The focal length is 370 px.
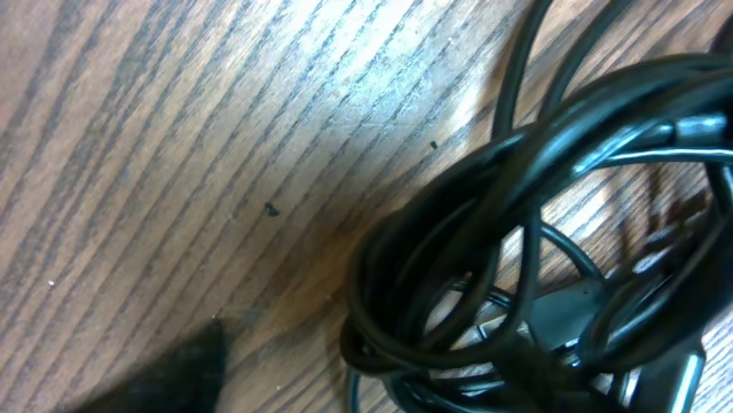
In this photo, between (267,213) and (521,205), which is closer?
(521,205)

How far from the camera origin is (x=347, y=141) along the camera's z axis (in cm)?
10.9

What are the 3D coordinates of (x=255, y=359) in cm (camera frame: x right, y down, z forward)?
(-3.6, 4.9, 11.9)

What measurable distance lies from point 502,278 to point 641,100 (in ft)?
0.199

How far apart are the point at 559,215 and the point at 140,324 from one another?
0.135 meters

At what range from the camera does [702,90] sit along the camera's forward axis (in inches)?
2.86

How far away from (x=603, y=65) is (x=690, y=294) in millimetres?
66

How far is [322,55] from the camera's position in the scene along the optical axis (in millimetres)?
105

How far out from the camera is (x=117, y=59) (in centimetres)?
10.6

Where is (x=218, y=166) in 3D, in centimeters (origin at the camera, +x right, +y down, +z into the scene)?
(-4.4, -1.2, 11.0)

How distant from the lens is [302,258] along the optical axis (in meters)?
0.114

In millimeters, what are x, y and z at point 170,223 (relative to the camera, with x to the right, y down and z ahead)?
(-60, 5, 113)

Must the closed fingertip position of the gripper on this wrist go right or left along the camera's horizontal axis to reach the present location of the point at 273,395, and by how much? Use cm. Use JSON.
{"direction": "left", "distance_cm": 3.0}

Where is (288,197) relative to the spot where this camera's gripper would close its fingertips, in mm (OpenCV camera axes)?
(-23, -36, 16)

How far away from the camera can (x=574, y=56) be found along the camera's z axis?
0.341 ft

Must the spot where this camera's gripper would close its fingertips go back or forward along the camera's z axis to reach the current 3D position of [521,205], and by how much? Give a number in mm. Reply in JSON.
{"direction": "back", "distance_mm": 20}

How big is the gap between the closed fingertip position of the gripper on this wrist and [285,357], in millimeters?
37

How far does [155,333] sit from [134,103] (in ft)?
0.232

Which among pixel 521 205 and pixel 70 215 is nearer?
pixel 521 205

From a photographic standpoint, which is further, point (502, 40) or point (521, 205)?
point (502, 40)

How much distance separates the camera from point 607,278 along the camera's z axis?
114mm

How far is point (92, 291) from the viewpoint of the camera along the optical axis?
0.116 metres

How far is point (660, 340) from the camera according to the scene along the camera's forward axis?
98 mm

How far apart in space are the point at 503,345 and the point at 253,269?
0.073 meters
